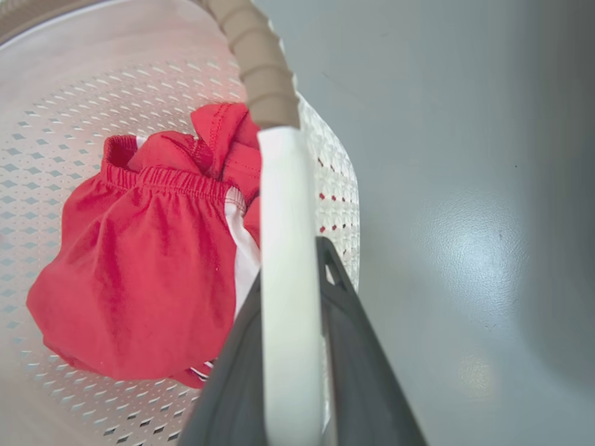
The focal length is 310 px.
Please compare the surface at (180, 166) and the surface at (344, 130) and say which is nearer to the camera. The surface at (180, 166) is closer to the camera.
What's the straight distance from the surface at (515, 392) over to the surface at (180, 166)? approx 24.0 centimeters
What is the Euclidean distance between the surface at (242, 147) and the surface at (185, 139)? My estimate is 4.4 centimeters.
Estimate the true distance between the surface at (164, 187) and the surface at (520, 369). ~23.2 centimeters
